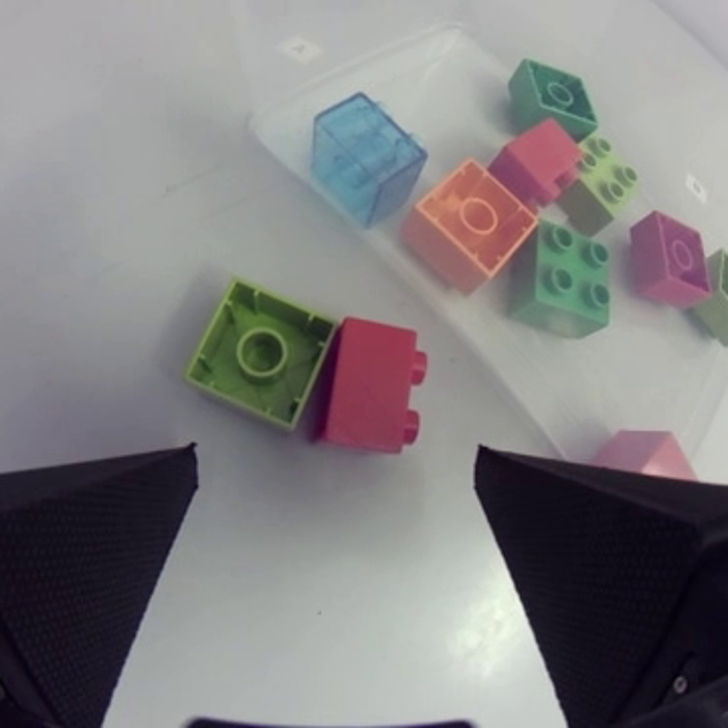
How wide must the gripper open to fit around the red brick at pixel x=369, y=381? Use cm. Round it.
Approximately 2 cm
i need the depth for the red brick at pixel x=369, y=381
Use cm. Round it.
Approximately 11 cm
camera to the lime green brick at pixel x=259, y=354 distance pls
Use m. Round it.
Approximately 0.12 m
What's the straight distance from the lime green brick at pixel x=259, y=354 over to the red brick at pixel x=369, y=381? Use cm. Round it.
Approximately 3 cm
